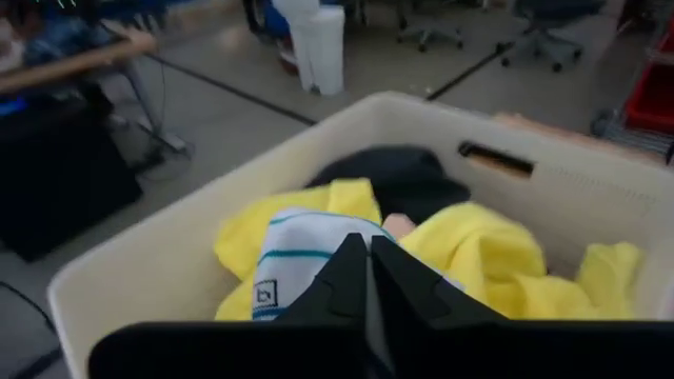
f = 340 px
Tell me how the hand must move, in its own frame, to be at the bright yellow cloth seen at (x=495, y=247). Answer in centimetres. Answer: 11.0 centimetres to the right, then 7.3 centimetres down, then 13.6 centimetres forward
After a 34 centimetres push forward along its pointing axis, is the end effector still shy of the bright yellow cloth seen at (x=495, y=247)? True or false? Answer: False
